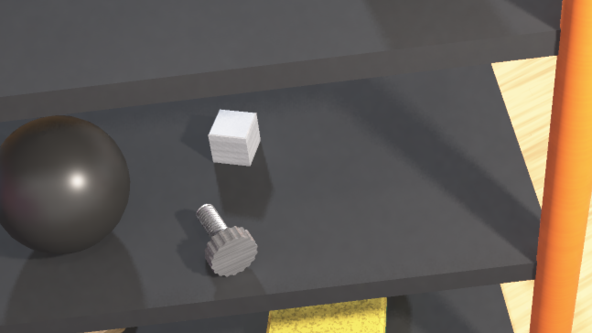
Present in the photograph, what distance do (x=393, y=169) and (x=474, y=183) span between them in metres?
0.042

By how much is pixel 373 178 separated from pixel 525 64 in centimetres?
32.6

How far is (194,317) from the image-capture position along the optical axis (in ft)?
1.661

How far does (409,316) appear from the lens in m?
0.649

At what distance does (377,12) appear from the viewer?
42.4cm

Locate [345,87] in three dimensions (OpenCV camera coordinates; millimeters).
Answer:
(28, -44, 601)

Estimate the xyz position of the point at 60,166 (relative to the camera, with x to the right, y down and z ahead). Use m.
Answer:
(-0.106, 0.000, 0.484)

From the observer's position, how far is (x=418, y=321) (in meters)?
0.646

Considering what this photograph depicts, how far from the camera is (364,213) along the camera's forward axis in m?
0.530

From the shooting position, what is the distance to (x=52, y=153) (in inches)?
19.12

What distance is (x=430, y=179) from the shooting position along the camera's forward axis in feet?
1.782

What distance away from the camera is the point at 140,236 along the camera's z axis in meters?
0.532

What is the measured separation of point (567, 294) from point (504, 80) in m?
0.343

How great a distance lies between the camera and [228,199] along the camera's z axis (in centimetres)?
54.5

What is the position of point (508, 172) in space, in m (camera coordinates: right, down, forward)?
(0.107, 0.003, 0.542)
